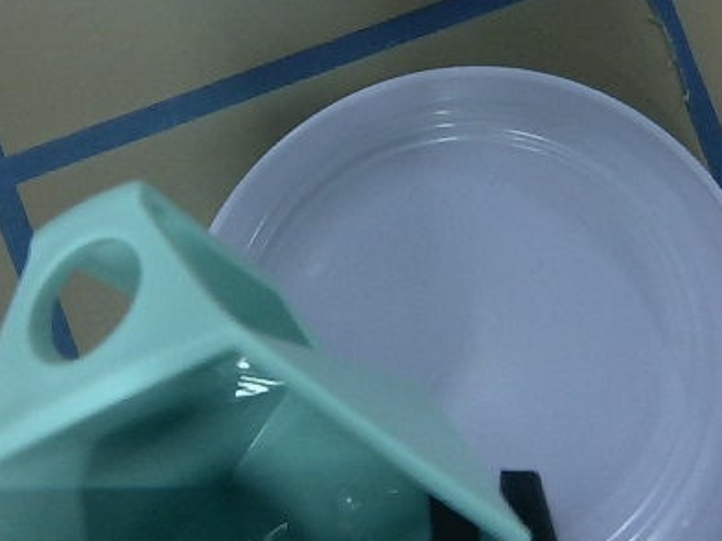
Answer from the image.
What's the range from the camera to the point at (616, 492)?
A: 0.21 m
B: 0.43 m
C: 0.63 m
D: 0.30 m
D
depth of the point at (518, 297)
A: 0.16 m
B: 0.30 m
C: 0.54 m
B
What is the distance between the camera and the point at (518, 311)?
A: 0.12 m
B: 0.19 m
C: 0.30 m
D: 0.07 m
C
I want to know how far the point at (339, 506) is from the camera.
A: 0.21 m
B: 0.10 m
A
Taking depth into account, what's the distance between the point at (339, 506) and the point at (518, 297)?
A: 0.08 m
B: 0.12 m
B
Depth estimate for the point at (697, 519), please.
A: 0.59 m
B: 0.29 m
B
